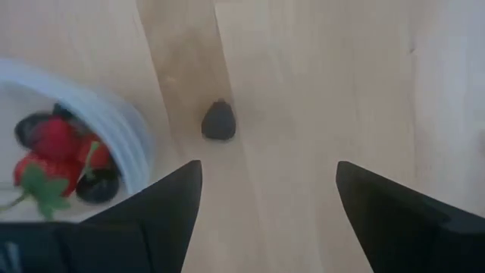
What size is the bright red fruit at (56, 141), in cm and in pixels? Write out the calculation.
Physical size ≈ 2.4 cm
Endpoints: (56, 117), (56, 160)
Size in the image = 160 − 117 = 43 px
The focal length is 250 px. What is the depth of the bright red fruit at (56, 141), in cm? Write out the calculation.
Distance = focal length × physical size / size in the image = 250 × 2.4 / 43 = 14.0 cm
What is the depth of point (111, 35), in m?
0.155
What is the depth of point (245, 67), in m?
0.171
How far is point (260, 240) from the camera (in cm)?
20.4
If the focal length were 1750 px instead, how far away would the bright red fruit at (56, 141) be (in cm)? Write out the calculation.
Distance = focal length × physical size / size in the image = 1750 × 2.4 / 43 = 97.7 cm
